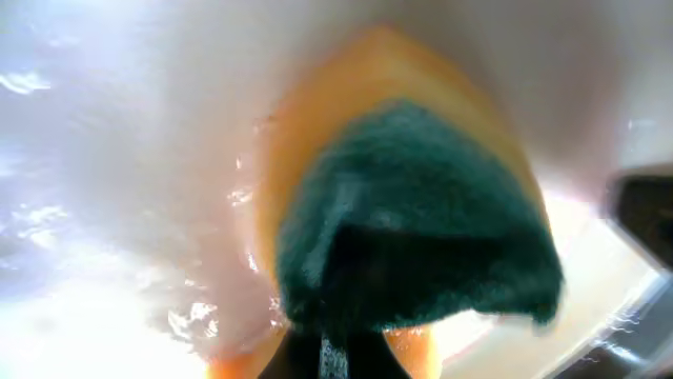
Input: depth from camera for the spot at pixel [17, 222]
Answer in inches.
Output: Roughly 2.7 in
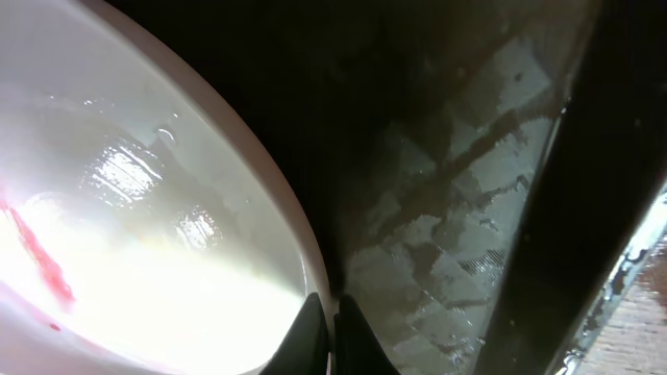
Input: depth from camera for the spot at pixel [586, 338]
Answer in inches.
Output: Roughly 3.5 in
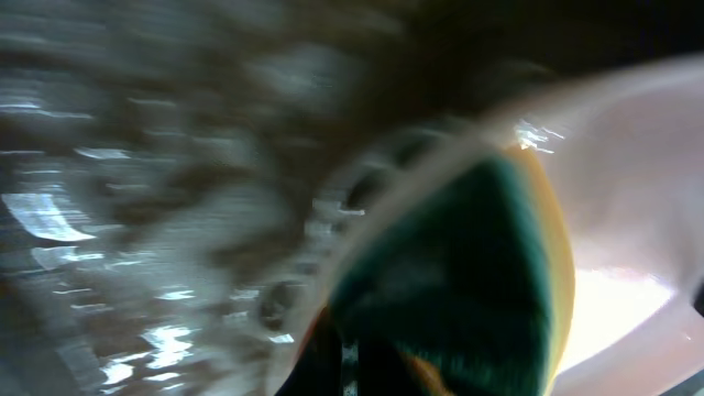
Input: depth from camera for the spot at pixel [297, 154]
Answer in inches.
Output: Roughly 3.1 in
